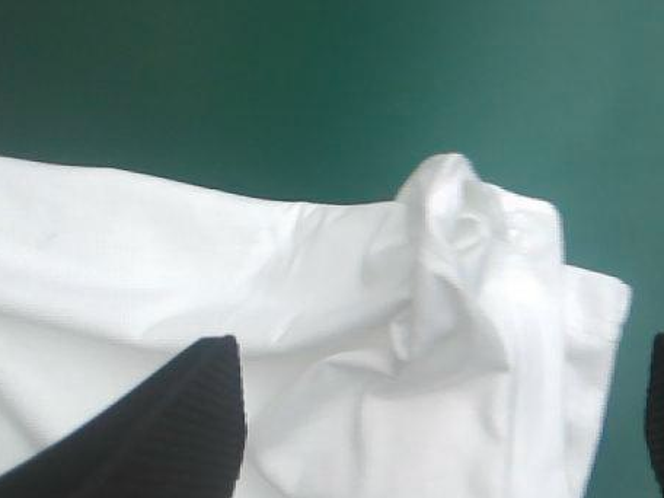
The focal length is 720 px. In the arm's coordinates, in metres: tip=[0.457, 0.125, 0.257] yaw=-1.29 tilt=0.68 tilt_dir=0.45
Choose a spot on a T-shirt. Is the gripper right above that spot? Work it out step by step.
T-shirt: pixel (463, 261)
Where the gripper would land: (486, 406)
Error right in the picture ~ -0.008 m
Error up in the picture ~ 0.054 m
Picture right, in the arm's axes = (cos(yaw), sin(yaw)) = (cos(-1.29), sin(-1.29)) = (0.277, -0.961)
Picture up, in the arm's axes = (-sin(yaw), cos(yaw)) = (0.961, 0.277)
Move = error right * picture right + error up * picture up = -0.008 * (0.277, -0.961) + 0.054 * (0.961, 0.277) = (0.050, 0.023) m
Target = tip + move = (0.457, 0.125) + (0.050, 0.023) = (0.507, 0.148) m
Distance to move = sqrt(0.050**2 + 0.023**2) = 0.055 m
Lined up (within 0.02 m)? 0.055 >= 0.02, so no
